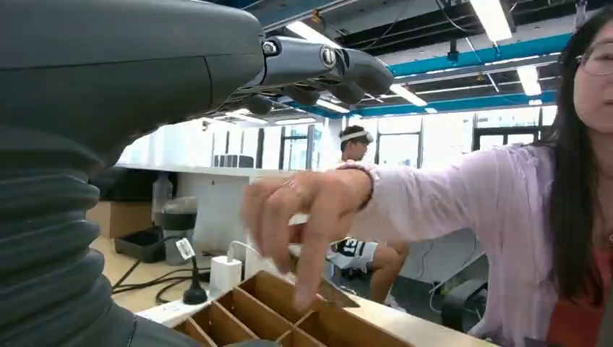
Relative to the camera, pixel (220, 286) sits at a depth of 0.538 metres.
